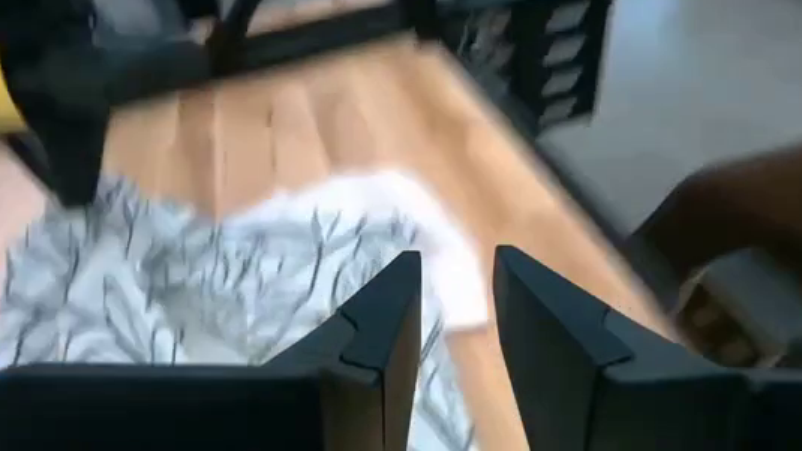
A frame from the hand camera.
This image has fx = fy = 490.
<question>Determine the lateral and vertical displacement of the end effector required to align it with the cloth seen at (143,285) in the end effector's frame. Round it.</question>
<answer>15 centimetres to the left; 8 centimetres down.</answer>
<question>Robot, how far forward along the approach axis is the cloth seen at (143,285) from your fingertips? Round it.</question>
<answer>About 12 centimetres.</answer>
